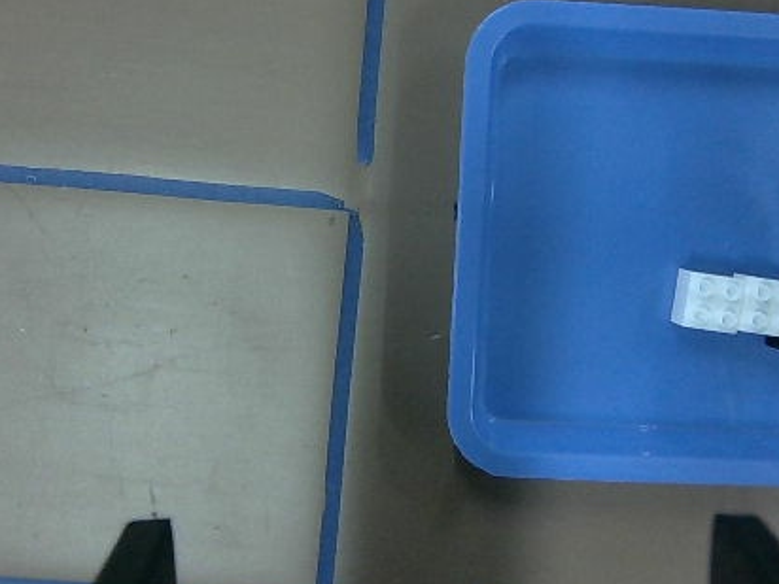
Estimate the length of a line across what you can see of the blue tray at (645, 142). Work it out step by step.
True span ≈ 26.6 cm
Opposite edges: (701, 482), (725, 12)
Span in the image = √((725 − 701)² + (482 − 12)²) = 471 px
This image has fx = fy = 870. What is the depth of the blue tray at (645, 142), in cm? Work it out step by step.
Depth = focal length × true span ÷ span in the image = 870 × 26.6 ÷ 471 = 49.1 cm
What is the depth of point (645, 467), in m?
0.496
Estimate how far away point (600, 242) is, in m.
0.518
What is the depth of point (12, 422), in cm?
50.8
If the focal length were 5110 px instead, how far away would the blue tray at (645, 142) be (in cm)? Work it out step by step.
Depth = focal length × true span ÷ span in the image = 5110 × 26.6 ÷ 471 = 288.6 cm
